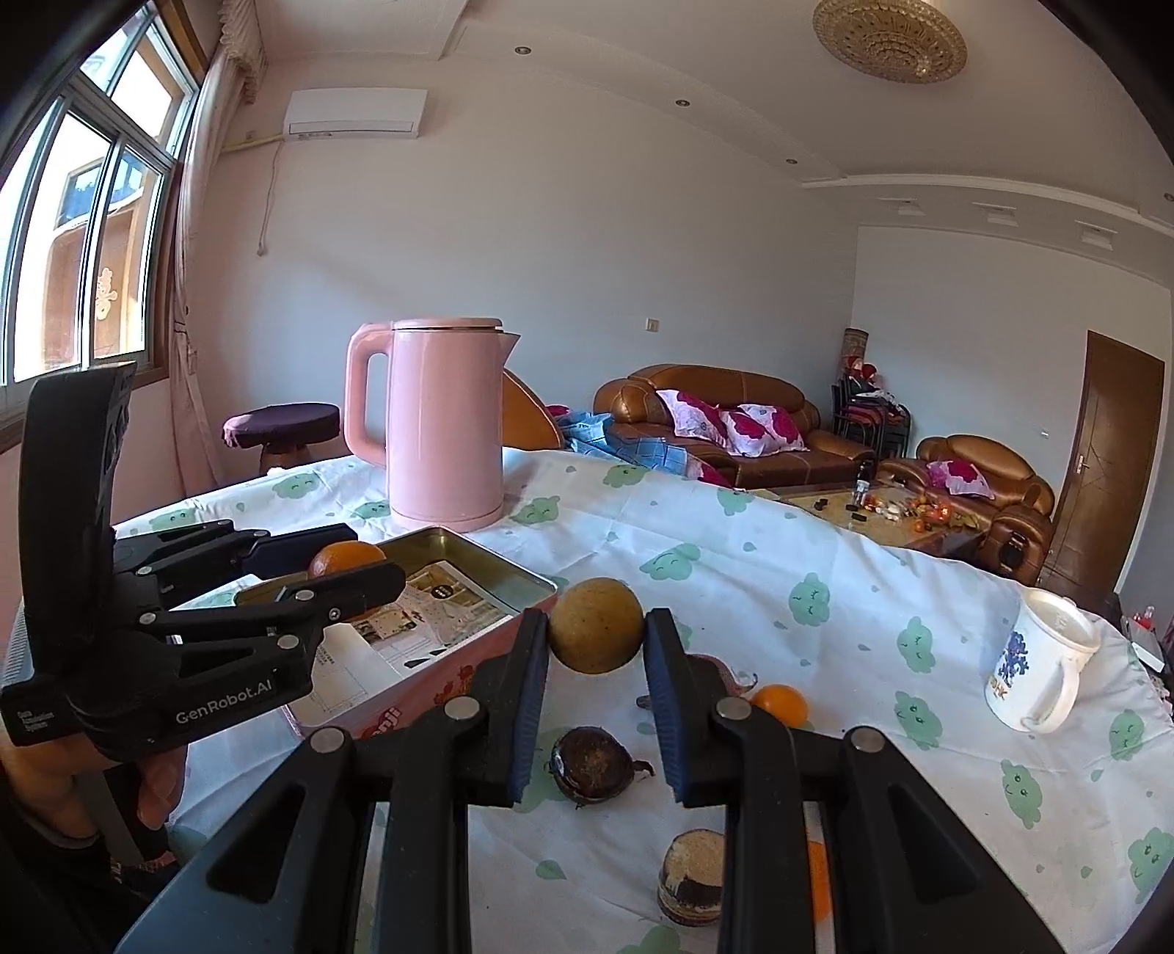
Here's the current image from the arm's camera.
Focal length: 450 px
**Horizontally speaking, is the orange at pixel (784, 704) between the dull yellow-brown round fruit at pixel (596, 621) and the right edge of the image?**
yes

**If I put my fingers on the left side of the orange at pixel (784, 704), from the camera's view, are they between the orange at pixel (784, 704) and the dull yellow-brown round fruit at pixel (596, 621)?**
yes

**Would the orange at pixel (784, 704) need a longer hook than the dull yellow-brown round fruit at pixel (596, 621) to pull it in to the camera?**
yes

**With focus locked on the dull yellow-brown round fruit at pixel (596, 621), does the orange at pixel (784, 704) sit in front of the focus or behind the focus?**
behind the focus

